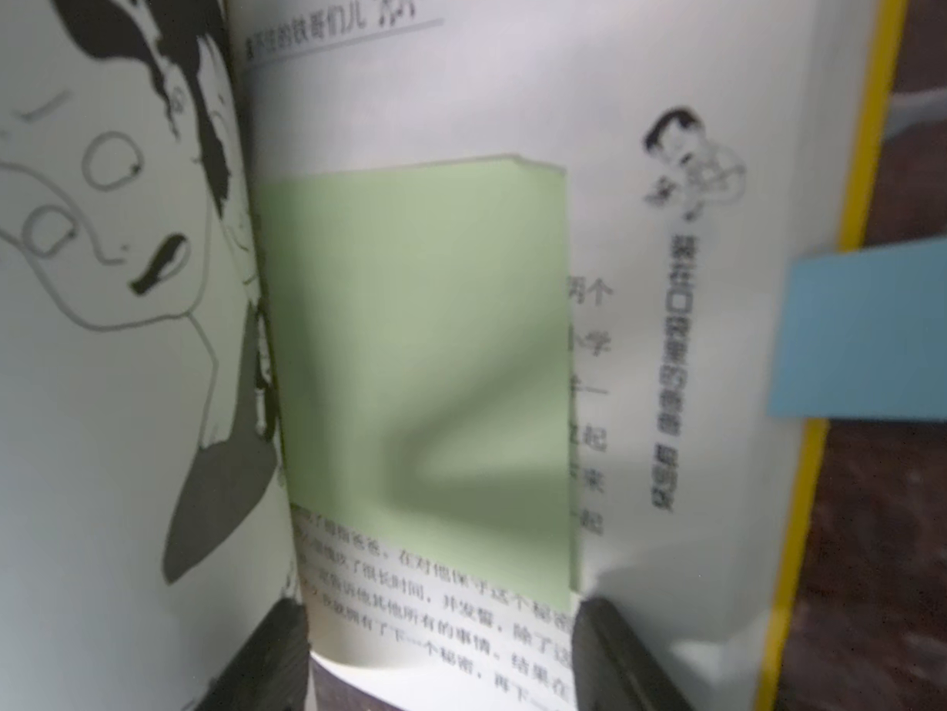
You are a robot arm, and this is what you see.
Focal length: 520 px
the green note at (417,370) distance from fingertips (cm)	4.4
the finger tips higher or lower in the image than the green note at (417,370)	lower
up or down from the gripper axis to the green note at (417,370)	up
